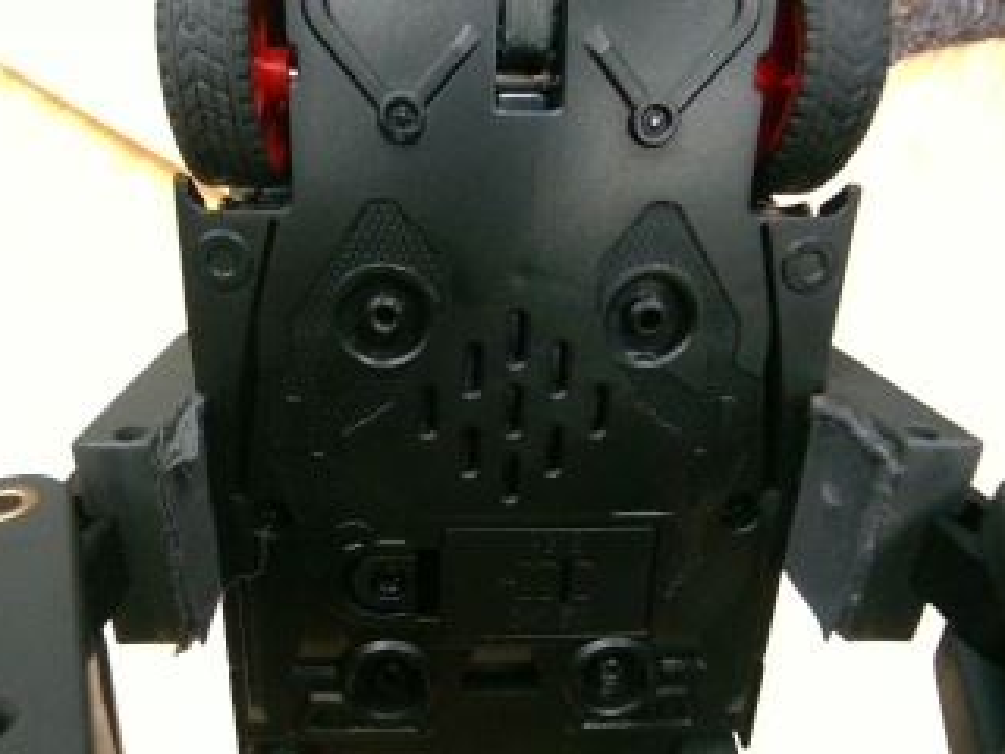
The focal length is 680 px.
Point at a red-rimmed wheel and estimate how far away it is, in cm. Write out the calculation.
Pixel: (224, 51)
Edges: (164, 94), (287, 94)
Apparent span = 287 - 164 = 123 px
Physical span ~ 1.3 cm
Depth = focal length * physical span / apparent span = 680 * 1.3 / 123 = 7.2 cm
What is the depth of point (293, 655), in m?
0.09
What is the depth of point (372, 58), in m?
0.07
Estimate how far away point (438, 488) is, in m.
0.08
